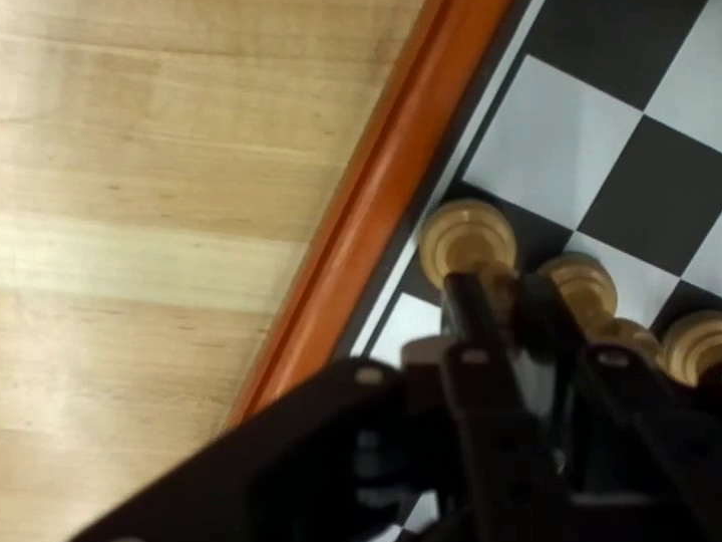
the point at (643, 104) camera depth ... 21 cm
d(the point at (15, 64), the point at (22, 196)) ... 4 cm
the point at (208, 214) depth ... 24 cm
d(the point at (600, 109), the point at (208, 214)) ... 12 cm
